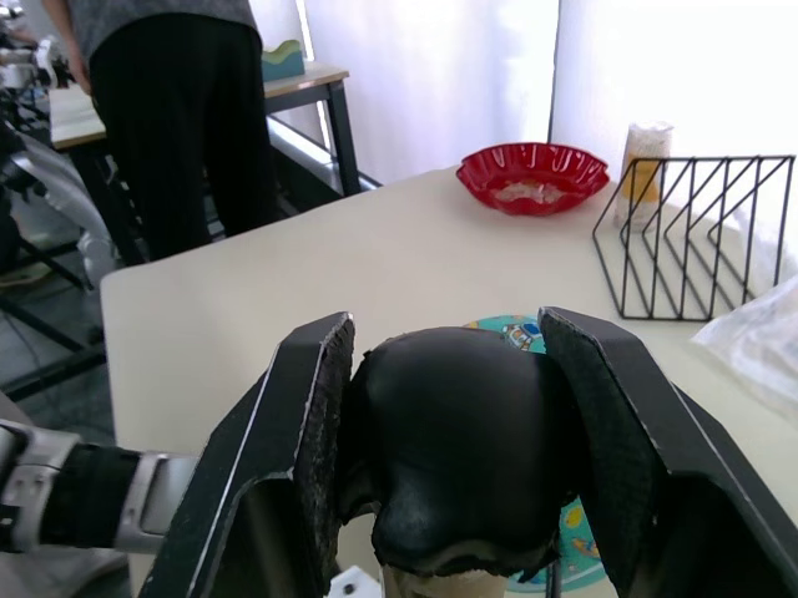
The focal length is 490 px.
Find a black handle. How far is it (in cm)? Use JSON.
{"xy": [455, 436], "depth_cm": 6.9}
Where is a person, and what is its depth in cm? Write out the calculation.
Position in the image: (175, 113)
Opposite edges: (106, 129), (262, 74)
Size in the image = sqrt((262 - 106)^2 + (129 - 74)^2) = 165 px
Physical size ≈ 33.0 cm
Distance = focal length * physical size / size in the image = 490 * 33.0 / 165 = 98.0 cm
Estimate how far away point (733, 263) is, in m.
0.608
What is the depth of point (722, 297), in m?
0.561
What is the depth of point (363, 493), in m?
0.076
